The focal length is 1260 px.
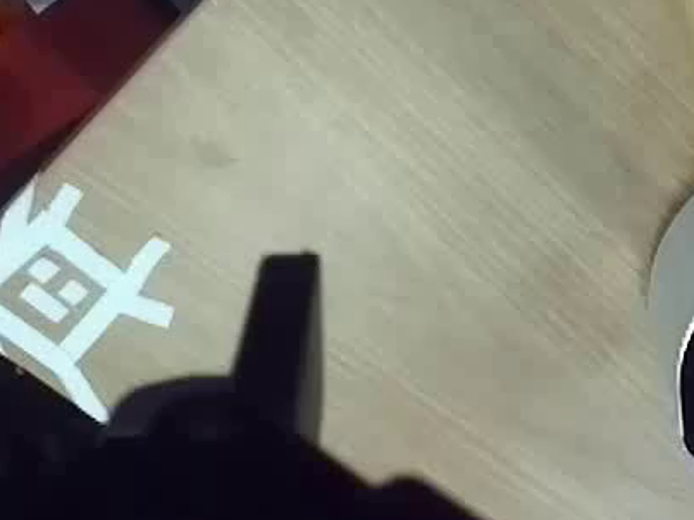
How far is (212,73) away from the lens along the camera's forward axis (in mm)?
587

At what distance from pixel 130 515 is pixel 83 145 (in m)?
0.513

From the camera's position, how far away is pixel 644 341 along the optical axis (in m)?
0.649

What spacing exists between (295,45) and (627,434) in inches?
11.03

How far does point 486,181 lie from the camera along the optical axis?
60.6cm

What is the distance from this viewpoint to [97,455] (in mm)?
123

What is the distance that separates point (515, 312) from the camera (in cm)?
64.4

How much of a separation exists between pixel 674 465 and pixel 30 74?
1.510 feet

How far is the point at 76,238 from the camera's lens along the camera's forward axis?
2.089 ft

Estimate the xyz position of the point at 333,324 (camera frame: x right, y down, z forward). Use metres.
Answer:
(-0.006, 0.032, 0.653)

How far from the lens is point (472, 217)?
617mm

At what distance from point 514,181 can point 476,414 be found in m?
0.140

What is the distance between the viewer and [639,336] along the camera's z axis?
2.125ft

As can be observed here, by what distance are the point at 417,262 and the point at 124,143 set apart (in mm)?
154

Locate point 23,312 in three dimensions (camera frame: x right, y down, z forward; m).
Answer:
(-0.163, 0.025, 0.661)

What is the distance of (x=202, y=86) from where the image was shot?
591 millimetres

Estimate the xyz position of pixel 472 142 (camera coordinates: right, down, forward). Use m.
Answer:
(0.060, -0.056, 0.596)
